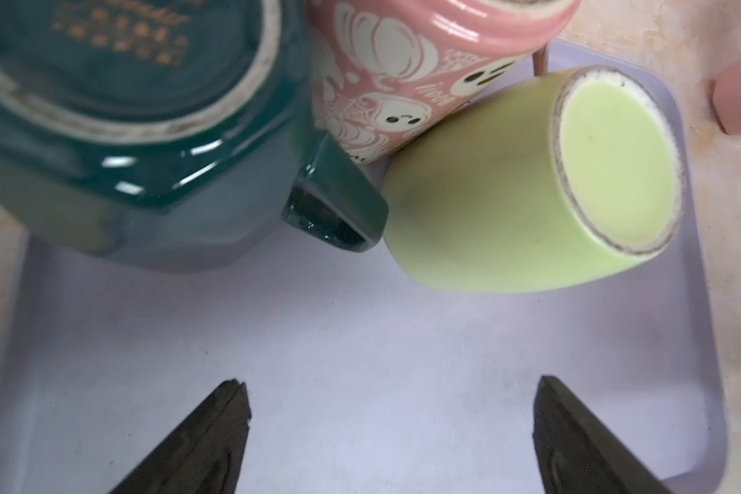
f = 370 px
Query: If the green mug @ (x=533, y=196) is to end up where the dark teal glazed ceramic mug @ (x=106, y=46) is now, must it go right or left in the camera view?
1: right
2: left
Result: 2
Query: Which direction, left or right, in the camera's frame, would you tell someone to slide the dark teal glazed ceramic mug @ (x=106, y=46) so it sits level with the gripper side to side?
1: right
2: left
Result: 1
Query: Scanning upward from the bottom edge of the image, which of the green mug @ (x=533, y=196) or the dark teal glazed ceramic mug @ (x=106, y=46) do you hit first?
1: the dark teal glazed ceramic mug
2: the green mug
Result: 2
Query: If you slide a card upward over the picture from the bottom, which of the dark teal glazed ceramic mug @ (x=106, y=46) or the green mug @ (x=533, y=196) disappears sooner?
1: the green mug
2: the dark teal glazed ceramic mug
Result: 1
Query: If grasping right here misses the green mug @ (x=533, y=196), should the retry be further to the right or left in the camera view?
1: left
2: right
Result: 2
